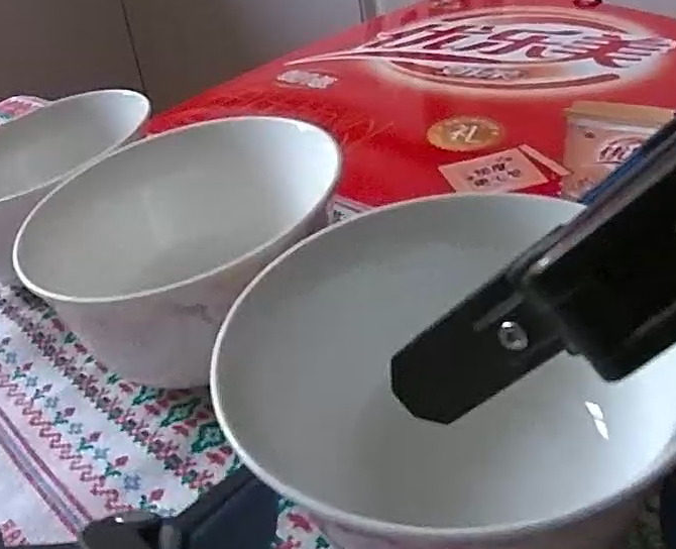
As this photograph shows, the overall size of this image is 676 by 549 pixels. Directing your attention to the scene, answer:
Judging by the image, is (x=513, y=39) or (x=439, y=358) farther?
(x=513, y=39)

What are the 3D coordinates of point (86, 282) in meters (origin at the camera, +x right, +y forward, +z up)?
(-0.088, 0.251, -0.002)

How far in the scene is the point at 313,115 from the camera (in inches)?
16.75

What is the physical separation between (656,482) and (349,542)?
2.09 inches

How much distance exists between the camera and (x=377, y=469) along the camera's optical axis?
0.553 ft

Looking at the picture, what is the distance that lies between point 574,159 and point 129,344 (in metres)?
0.234

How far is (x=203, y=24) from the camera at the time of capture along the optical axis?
105.8cm

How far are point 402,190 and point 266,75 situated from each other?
19.6cm

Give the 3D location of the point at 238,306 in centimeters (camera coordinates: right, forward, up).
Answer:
(-2.3, 16.9, -0.7)

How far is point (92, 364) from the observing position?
0.858 ft

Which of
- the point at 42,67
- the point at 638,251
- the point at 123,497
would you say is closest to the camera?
the point at 638,251

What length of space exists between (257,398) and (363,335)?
3.7 centimetres

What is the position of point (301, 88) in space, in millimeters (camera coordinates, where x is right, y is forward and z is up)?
(-25, 465, 117)

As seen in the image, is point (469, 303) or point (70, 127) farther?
point (70, 127)

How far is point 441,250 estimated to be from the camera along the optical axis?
0.631 ft

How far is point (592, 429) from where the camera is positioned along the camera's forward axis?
16.5 centimetres

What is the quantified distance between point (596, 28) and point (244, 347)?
0.424m

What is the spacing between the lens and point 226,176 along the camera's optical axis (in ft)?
0.919

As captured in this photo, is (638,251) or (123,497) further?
(123,497)

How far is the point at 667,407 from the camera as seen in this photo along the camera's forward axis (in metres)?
0.144

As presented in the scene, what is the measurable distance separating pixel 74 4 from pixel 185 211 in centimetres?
99.7

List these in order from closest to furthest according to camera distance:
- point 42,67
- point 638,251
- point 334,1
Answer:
point 638,251 → point 334,1 → point 42,67

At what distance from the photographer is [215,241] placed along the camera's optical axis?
282 mm
